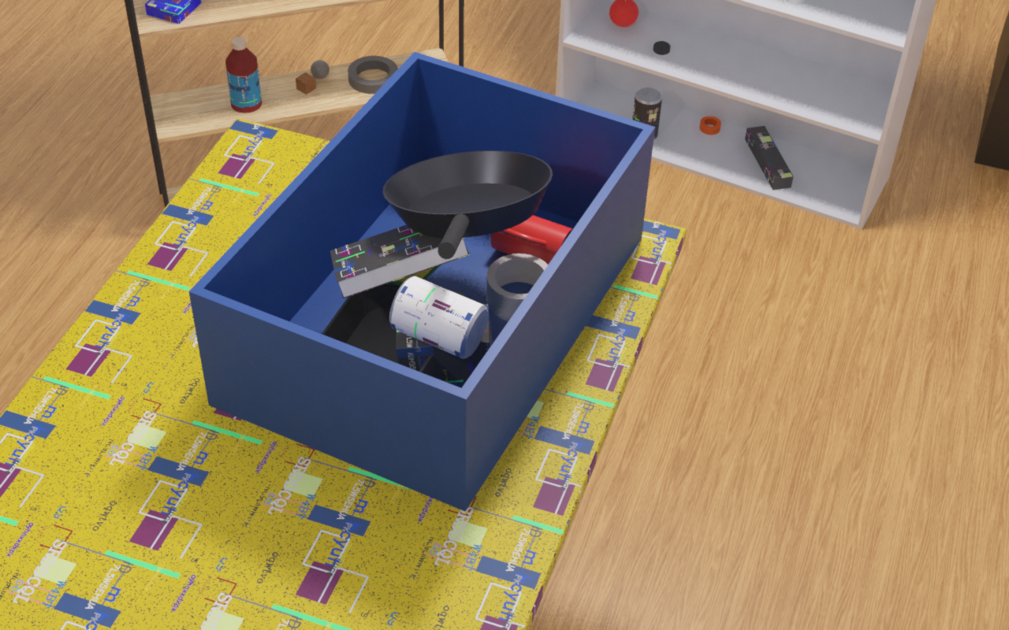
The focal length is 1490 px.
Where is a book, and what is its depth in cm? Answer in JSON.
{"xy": [387, 259], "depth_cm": 202.4}
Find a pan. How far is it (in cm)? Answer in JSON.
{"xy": [467, 193], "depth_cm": 215.7}
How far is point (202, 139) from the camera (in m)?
3.623
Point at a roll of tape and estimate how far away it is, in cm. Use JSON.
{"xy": [508, 274], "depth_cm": 222.8}
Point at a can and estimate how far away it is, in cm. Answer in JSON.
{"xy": [438, 316], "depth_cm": 188.3}
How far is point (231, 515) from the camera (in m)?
1.925
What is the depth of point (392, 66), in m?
3.343
